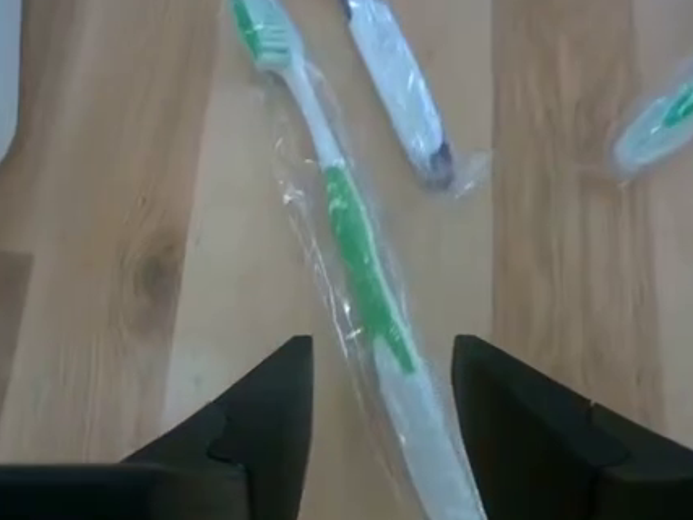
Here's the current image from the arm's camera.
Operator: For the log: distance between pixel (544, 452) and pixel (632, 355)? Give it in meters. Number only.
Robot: 0.088
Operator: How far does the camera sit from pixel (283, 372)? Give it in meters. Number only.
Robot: 0.084
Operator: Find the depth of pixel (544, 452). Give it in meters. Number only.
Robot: 0.069
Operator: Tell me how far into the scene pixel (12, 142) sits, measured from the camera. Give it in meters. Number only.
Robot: 0.158
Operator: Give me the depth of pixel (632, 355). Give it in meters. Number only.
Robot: 0.141
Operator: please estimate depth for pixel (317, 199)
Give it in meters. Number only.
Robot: 0.151
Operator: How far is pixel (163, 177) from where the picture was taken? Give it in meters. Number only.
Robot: 0.155
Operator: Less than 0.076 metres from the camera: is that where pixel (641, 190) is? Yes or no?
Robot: no
